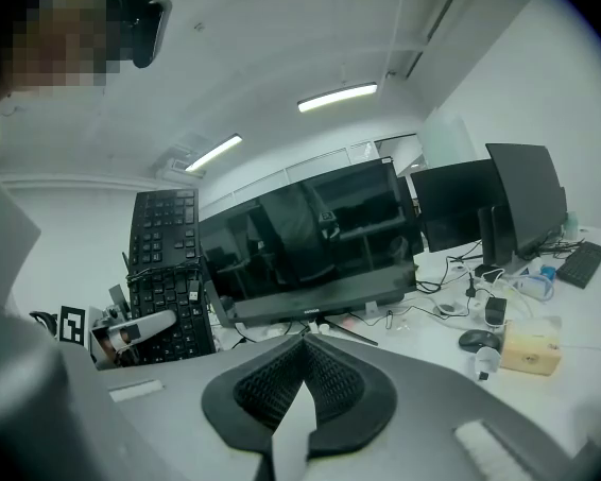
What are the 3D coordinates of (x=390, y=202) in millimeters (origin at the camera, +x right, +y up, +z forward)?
(223, 98, 367)

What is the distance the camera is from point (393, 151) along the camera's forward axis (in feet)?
8.367

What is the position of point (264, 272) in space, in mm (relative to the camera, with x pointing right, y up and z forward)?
(-103, -92, 452)

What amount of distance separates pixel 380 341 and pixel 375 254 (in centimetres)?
23.9

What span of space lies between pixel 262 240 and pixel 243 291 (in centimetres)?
18.1

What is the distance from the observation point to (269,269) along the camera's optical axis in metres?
0.449

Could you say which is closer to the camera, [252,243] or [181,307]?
[181,307]

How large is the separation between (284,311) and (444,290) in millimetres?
578

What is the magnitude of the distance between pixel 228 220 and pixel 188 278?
0.258m

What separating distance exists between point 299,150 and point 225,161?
64.01 inches

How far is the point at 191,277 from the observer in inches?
9.17

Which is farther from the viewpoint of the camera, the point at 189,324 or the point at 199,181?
the point at 199,181

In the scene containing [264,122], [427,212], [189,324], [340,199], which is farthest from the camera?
[264,122]

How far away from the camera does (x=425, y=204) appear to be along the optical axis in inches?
23.49

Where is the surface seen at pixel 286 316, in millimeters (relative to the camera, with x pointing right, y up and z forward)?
(-45, -235, 462)

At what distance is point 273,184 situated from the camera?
9.959 feet

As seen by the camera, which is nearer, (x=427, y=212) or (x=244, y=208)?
(x=244, y=208)

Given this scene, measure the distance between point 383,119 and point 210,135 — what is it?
3.336 meters

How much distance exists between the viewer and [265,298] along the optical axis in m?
0.465

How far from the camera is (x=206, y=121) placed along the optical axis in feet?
7.583

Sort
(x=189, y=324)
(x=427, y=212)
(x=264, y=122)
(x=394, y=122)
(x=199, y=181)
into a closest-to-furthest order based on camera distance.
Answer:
(x=189, y=324) → (x=427, y=212) → (x=394, y=122) → (x=264, y=122) → (x=199, y=181)

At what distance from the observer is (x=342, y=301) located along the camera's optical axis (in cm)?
42.1

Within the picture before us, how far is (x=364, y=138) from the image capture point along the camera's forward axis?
2570 millimetres
